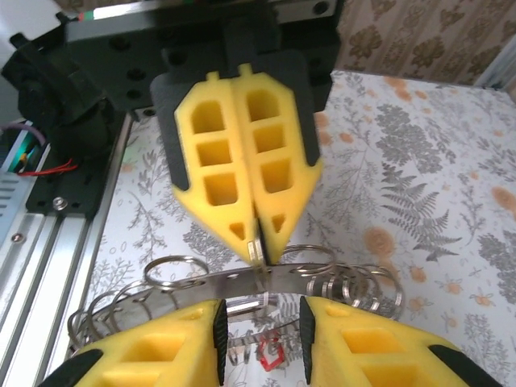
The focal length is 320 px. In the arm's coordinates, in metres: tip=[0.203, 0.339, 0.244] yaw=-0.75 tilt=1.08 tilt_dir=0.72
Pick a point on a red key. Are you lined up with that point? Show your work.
Red key: pixel (272, 355)
Where the gripper would land if lowered straight down: (215, 384)
Error right in the picture ~ 0.053 m
Error up in the picture ~ 0.024 m
Picture right, in the arm's axes = (cos(yaw), sin(yaw)) = (cos(-0.75), sin(-0.75)) = (0.732, -0.682)
Picture up, in the arm's axes = (-sin(yaw), cos(yaw)) = (0.682, 0.732)
Move = error right * picture right + error up * picture up = 0.053 * (0.732, -0.682) + 0.024 * (0.682, 0.732) = (0.055, -0.019) m
Target = tip + move = (0.203, 0.339) + (0.055, -0.019) = (0.258, 0.320) m
Distance to move = sqrt(0.055**2 + (-0.019)**2) = 0.058 m
Lined up (within 0.02 m)? 0.058 >= 0.02, so no
